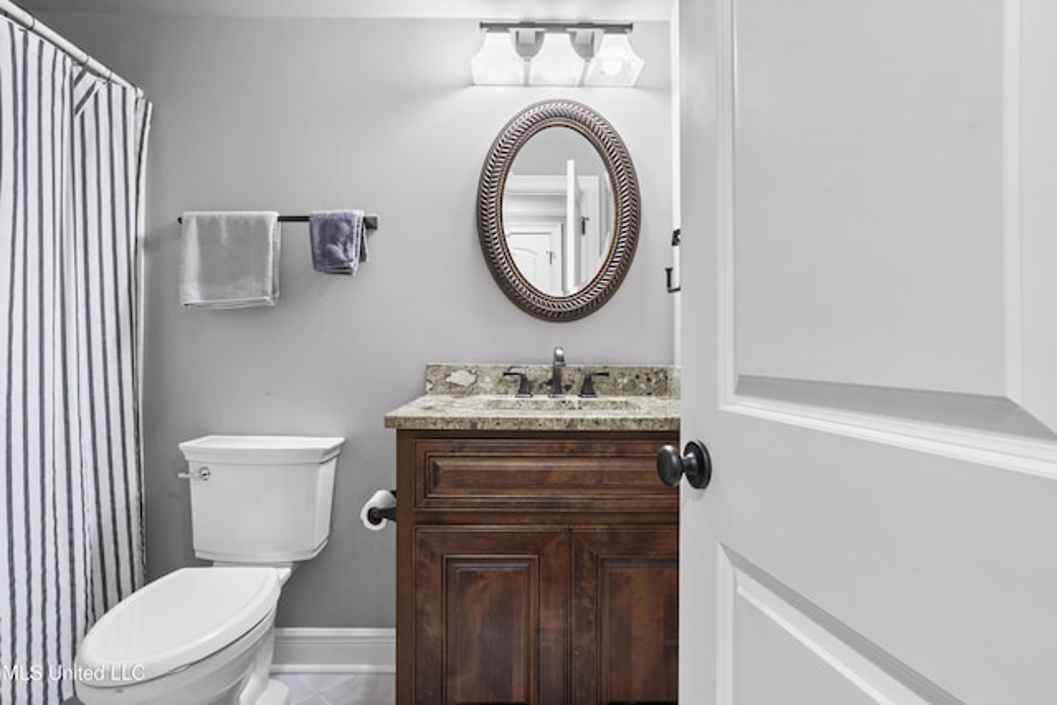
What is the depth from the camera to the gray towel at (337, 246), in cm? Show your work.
Edge pixels: (337, 210), (337, 275)
Physical size parallel to the image plane ≈ 20.8 cm
Apparent size = 275 − 210 = 65 px
Focal length ≈ 530 px
Depth = focal length × physical size / apparent size = 530 × 20.8 / 65 = 169.6 cm
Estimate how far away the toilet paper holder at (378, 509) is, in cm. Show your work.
Edge pixels: (388, 490), (388, 521)
Physical size parallel to the image plane ≈ 8.0 cm
Apparent size = 521 − 490 = 31 px
Depth = focal length × physical size / apparent size = 530 × 8.0 / 31 = 136.8 cm
